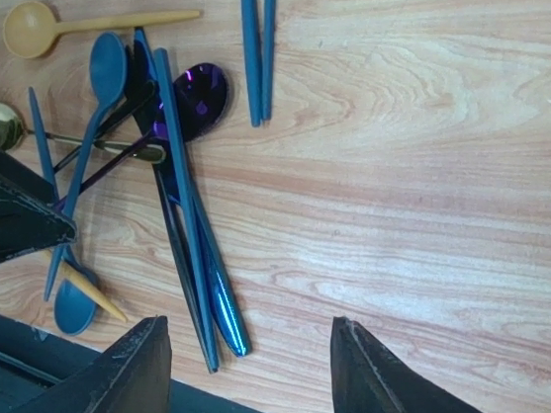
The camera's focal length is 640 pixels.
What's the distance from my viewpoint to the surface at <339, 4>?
That's 329 mm.
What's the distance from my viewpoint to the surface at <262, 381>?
That's 344 mm.
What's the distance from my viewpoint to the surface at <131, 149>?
That's 395 mm.
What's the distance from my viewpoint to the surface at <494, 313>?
That's 279 mm.
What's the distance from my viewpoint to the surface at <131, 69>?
That's 404 mm.
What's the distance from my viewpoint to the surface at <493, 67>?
That's 286 mm.
